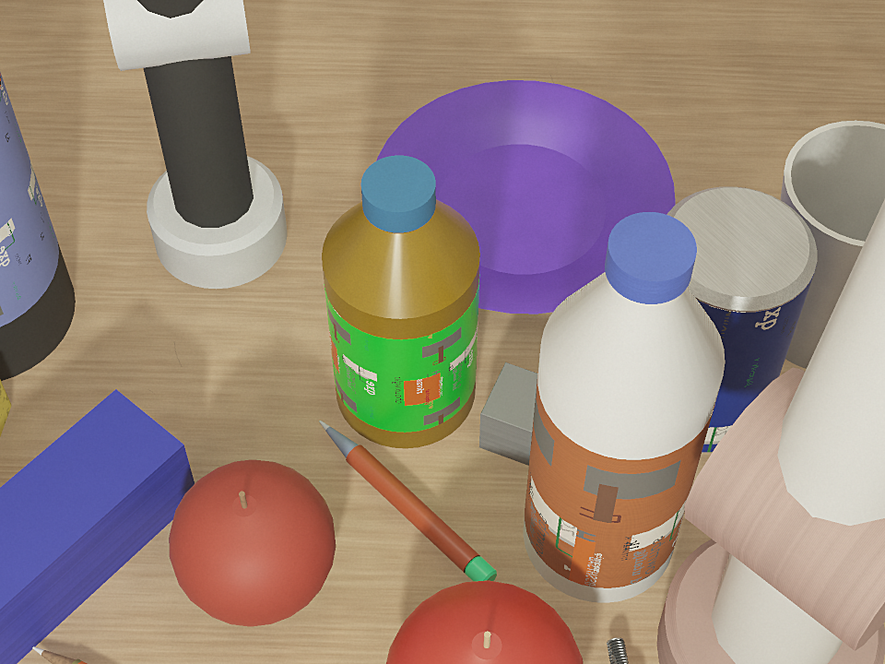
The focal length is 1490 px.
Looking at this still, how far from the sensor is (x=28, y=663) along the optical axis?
0.64 metres

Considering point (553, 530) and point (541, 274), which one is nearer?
point (553, 530)

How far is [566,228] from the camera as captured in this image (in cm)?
77.2

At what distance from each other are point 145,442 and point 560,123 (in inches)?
11.69

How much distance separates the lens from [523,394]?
26.85 inches

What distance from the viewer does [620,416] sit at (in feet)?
1.75

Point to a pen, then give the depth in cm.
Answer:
(413, 508), 67.1 cm

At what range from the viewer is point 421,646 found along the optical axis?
1.877ft

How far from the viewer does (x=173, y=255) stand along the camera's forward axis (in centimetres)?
73.7

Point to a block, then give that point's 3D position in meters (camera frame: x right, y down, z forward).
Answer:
(510, 414), at (0.031, 0.038, 0.676)

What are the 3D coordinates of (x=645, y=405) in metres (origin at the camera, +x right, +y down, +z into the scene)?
(0.073, 0.026, 0.531)

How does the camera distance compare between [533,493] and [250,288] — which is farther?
[250,288]

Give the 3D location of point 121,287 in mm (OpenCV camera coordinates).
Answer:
(-163, -23, 755)

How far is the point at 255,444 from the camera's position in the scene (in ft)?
2.30

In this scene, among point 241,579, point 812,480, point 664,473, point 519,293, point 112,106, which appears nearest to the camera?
point 812,480

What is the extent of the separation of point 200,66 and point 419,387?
0.557ft

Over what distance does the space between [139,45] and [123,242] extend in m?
0.17

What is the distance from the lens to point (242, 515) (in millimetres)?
607

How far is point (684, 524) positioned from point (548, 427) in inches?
5.49
